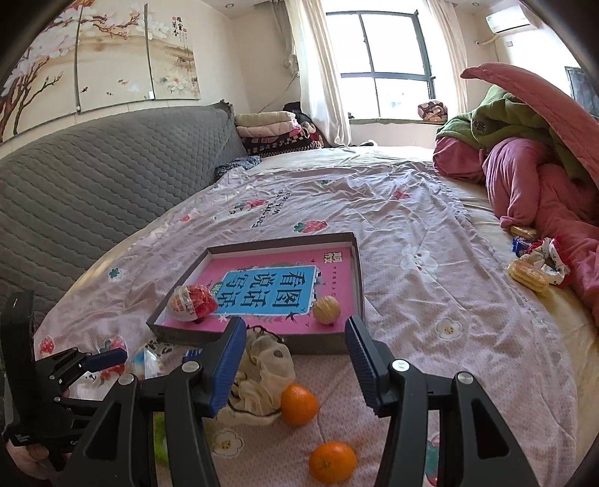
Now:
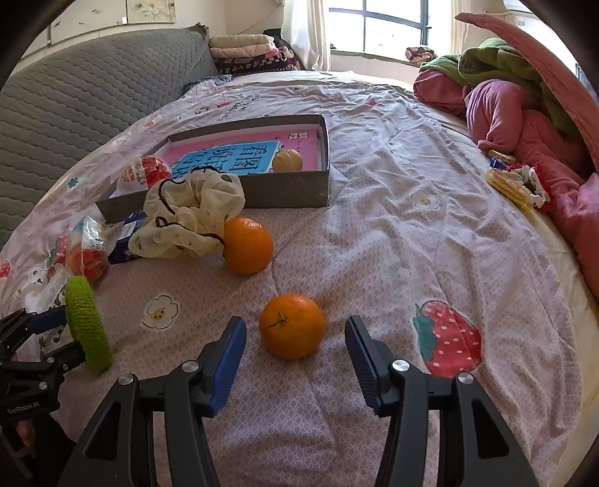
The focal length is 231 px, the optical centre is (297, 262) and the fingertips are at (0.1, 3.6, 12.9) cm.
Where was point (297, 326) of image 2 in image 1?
[336, 468]
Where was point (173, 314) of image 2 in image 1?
[238, 446]
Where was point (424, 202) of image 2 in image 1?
[448, 331]
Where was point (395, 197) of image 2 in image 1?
[422, 329]
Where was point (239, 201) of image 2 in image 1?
[291, 380]
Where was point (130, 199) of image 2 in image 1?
[182, 330]
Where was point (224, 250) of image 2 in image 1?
[281, 414]
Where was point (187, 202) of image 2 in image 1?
[244, 364]
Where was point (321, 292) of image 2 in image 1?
[355, 437]
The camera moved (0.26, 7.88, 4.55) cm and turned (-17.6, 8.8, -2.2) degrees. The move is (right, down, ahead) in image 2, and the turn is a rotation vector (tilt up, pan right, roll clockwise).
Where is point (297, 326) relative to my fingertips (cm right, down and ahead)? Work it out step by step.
In image 1: (336, 468)
Lens distortion: too large to triangulate
Estimated depth ≈ 12.0 cm
Right of the camera = (x − centre x) × depth ÷ focal length = (297 − 297) × 12.0 ÷ 231 = 0.0 cm
Down from the camera = (y − centre y) × depth ÷ focal length = (326 − 262) × 12.0 ÷ 231 = 3.3 cm
From the fingertips = (right, down, depth) − fingertips = (0.0, 3.3, 12.0) − (0.1, 3.6, 12.9) = (-0.1, -0.3, -0.9) cm
Between the fingers? yes
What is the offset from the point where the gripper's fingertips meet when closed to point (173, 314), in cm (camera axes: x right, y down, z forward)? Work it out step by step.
In image 1: (238, 446)
Lens distortion: too large to triangulate
Estimated depth ≈ 14.8 cm
Right of the camera ≈ -9.0 cm
Down from the camera ≈ 3.8 cm
From the fingertips = (right, down, depth) − fingertips = (-9.0, 3.8, 14.8) − (0.1, 3.6, 12.9) = (-9.1, 0.2, 1.9) cm
Between the fingers? no
